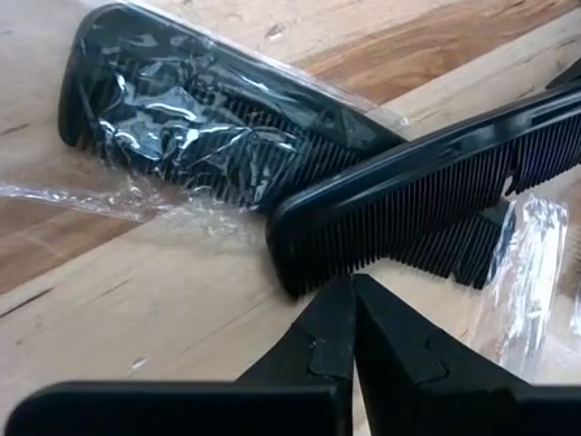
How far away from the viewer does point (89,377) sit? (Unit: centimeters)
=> 8.3
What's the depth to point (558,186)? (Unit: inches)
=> 5.7
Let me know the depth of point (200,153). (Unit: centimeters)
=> 8.5
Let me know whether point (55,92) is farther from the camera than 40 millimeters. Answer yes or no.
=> yes
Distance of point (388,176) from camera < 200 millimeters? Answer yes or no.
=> yes
